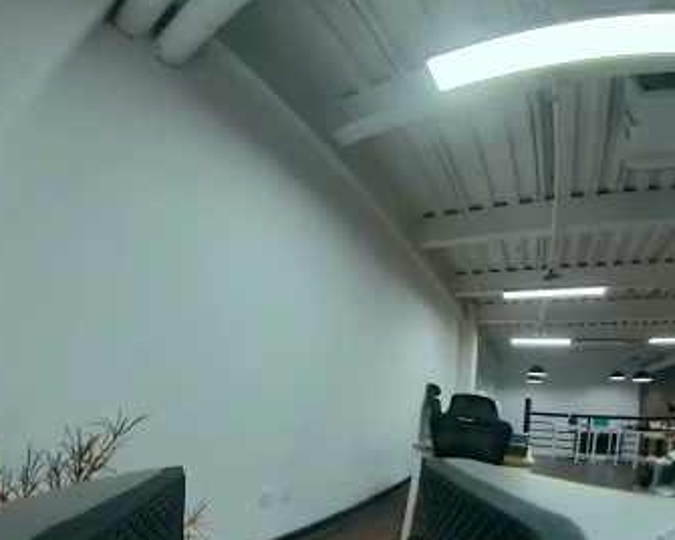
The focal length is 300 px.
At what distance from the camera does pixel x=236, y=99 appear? 56.8 inches
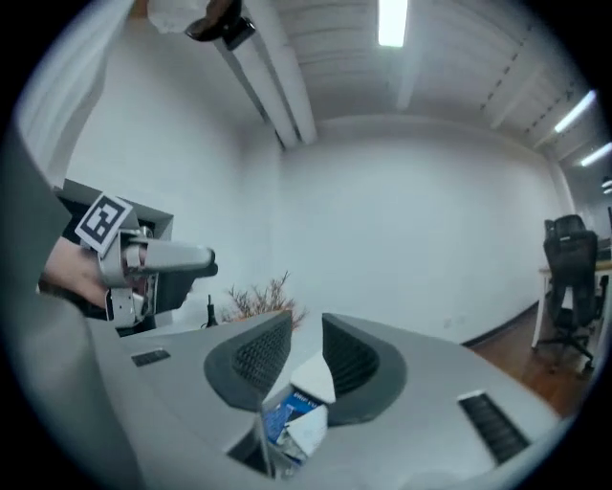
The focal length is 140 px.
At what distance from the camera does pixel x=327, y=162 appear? 52.1 inches
